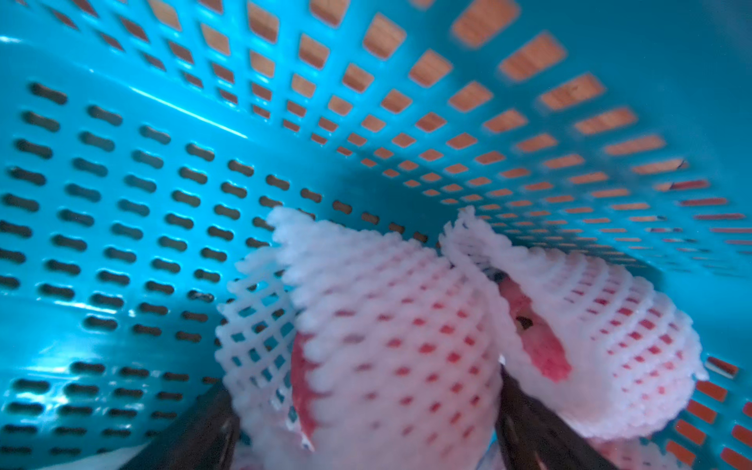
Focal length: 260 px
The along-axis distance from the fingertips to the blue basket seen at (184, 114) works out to 4.2 cm.
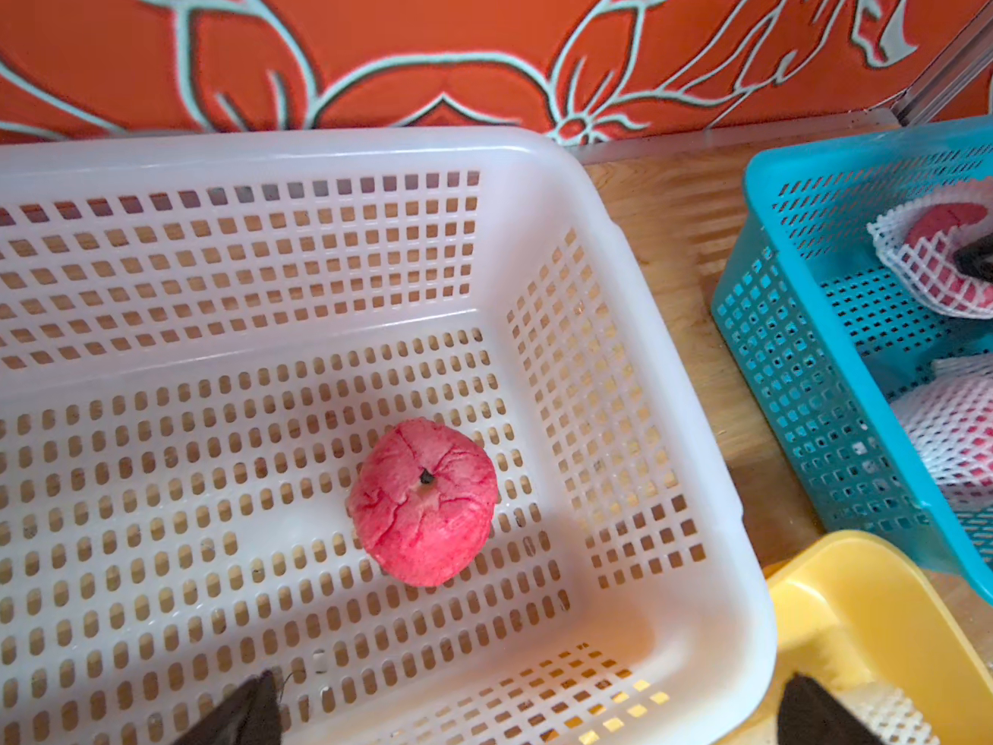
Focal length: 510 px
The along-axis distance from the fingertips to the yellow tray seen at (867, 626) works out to 15.8 cm.
